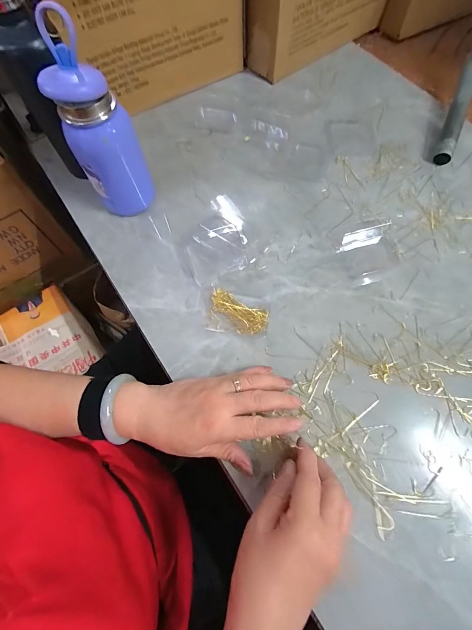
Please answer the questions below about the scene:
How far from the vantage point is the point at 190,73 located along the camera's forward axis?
0.498m

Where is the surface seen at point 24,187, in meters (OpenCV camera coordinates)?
(-0.387, -0.233, 0.544)

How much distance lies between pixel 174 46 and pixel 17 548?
61.8 centimetres

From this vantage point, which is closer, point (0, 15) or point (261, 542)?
point (261, 542)

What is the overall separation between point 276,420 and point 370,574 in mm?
159

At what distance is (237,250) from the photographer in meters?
0.392

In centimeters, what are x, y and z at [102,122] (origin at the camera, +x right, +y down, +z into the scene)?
(-13.6, -19.7, 30.3)

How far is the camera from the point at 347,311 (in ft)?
1.187

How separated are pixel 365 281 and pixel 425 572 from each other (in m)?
0.295

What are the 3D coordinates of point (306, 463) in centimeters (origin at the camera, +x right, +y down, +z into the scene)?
(6.0, 12.8, 25.5)

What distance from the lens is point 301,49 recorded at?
511mm

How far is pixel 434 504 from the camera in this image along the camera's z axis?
285 millimetres

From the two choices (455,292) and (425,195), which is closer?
(455,292)

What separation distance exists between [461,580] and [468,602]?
0.058 ft

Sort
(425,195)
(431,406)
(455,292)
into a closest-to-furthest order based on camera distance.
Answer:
(431,406) < (455,292) < (425,195)

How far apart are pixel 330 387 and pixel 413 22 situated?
0.702 metres

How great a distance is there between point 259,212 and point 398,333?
0.238 meters

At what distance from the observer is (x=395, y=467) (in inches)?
11.74

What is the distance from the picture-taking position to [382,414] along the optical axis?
31.5 centimetres

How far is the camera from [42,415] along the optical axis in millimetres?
280

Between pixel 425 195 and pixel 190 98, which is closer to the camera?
pixel 425 195

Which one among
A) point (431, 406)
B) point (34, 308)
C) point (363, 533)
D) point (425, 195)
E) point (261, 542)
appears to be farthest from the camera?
point (34, 308)

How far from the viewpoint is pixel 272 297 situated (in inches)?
14.48
